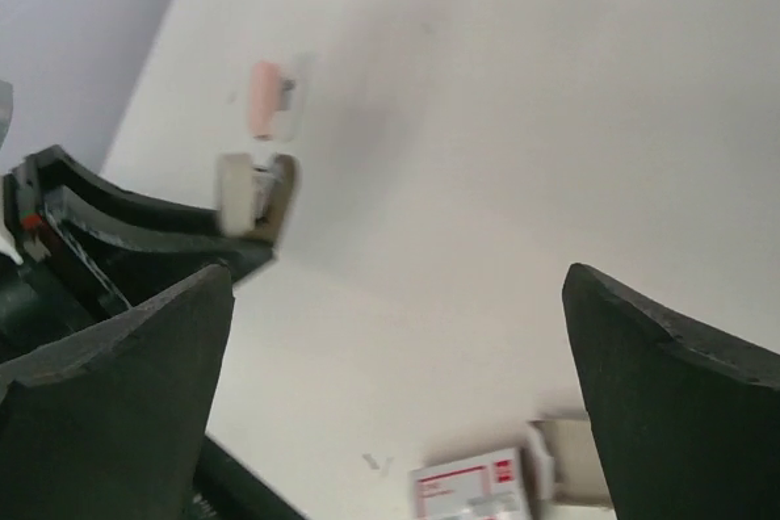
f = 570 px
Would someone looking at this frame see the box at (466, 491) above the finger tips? no
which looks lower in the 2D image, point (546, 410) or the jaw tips point (546, 410)
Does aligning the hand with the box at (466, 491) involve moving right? yes
